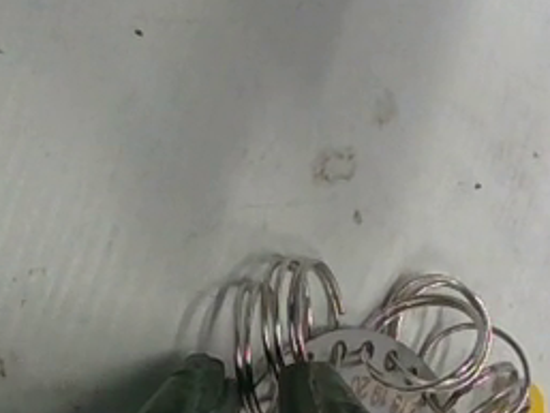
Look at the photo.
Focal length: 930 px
[INFO] depth at the spot at x=281, y=120: 0.158 meters
[INFO] depth reading for the spot at x=9, y=138: 0.122 meters
[INFO] distant one of the spot at x=463, y=33, the spot at x=133, y=37: the spot at x=463, y=33
